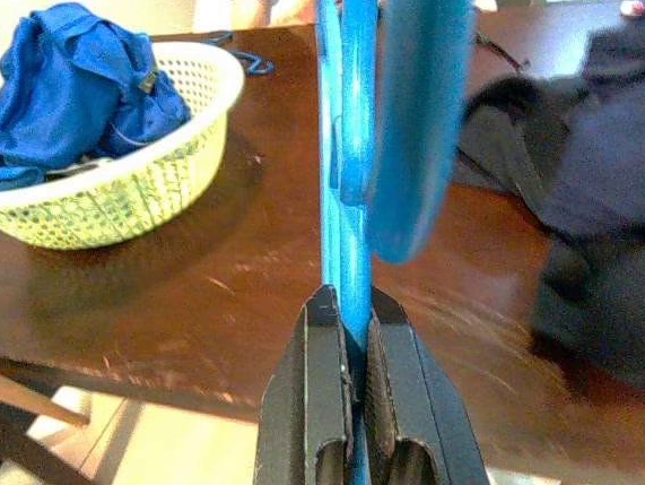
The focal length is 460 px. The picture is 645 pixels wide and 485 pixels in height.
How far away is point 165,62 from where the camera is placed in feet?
1.523

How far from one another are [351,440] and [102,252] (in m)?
0.333

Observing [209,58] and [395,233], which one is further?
[209,58]

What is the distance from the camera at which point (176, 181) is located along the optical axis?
1.152ft

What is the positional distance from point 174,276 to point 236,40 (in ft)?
1.719

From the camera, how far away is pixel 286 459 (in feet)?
0.209

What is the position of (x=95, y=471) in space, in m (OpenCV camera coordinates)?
(-0.454, 0.457, 0.903)

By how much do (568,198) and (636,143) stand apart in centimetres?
4.1

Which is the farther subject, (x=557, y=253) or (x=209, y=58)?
(x=209, y=58)

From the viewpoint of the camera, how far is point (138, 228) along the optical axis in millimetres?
352

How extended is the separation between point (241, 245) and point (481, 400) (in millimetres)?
189

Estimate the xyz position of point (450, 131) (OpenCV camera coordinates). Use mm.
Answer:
(14, -12, 52)

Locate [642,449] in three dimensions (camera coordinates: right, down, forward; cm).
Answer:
(14.6, 9.5, 21.8)

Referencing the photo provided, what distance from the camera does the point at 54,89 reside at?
0.367 m

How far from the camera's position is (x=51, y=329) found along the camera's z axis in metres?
0.304

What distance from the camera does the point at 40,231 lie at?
33.3 centimetres

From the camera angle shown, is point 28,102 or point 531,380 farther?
point 28,102

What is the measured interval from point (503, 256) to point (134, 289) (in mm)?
248

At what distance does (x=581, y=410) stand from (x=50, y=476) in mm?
843

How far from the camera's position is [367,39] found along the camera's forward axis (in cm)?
8.6

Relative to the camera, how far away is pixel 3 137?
0.368 m

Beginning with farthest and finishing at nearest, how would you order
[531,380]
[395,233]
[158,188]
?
1. [158,188]
2. [531,380]
3. [395,233]

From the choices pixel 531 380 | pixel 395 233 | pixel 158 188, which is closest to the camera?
pixel 395 233
